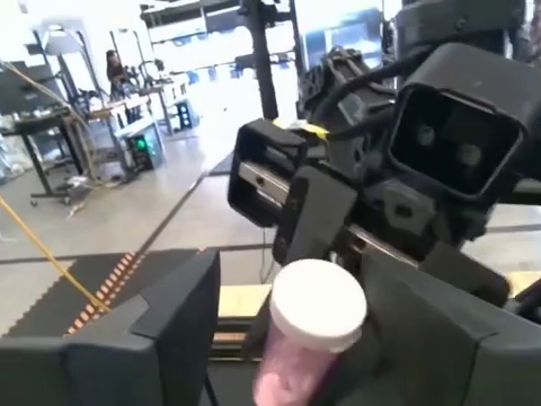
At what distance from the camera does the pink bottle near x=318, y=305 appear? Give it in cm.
~9.7 cm
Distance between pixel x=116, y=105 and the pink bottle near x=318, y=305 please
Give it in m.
~4.821 m
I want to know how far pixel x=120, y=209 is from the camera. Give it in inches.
~140.4 in
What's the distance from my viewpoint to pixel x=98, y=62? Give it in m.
~5.120 m
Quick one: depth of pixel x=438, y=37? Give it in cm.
~19.9 cm
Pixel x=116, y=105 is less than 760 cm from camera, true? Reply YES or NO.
YES
